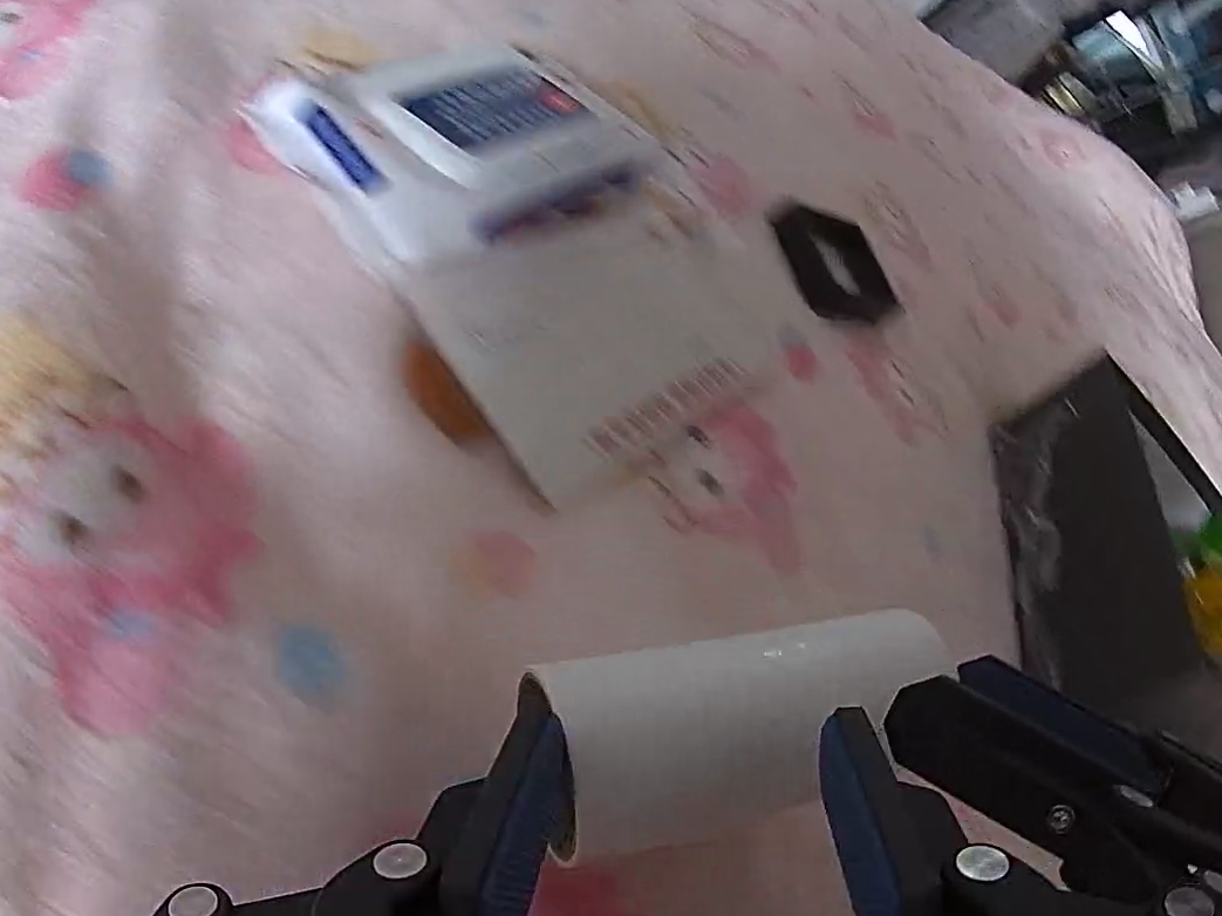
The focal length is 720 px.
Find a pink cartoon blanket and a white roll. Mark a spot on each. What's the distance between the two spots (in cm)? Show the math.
Pink cartoon blanket: at (135, 589), depth ~ 12.0 cm
White roll: at (688, 743), depth ~ 11.6 cm
Difference in the image plane ~ 12.0 cm
Depth difference = 12.0 - 11.6 = 0.4 cm
Straight-line distance = sqrt(difference in the image plane**2 + depth difference**2) = sqrt(12.0**2 + 0.4**2) = 12.0 cm
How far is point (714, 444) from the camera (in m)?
0.267
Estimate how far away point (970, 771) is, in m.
0.114
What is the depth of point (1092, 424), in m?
0.392
